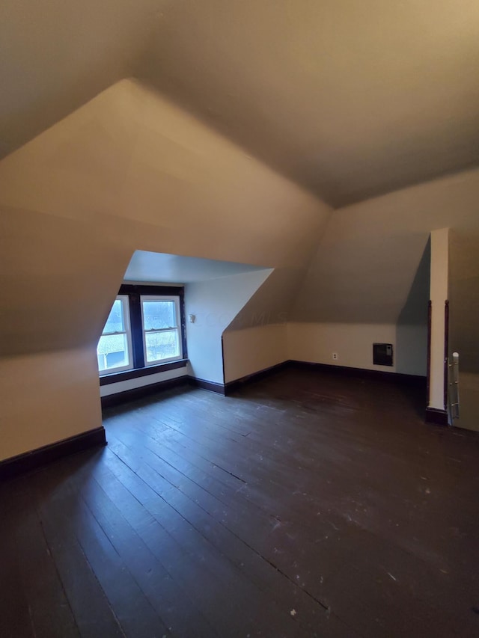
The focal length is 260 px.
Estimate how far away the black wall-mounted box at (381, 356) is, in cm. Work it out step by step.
Edge pixels: (383, 343), (383, 366)
True size ≈ 35.5 cm
Apparent size = 366 - 343 = 23 px
Distance = focal length × true size / apparent size = 260 × 35.5 / 23 = 401.3 cm
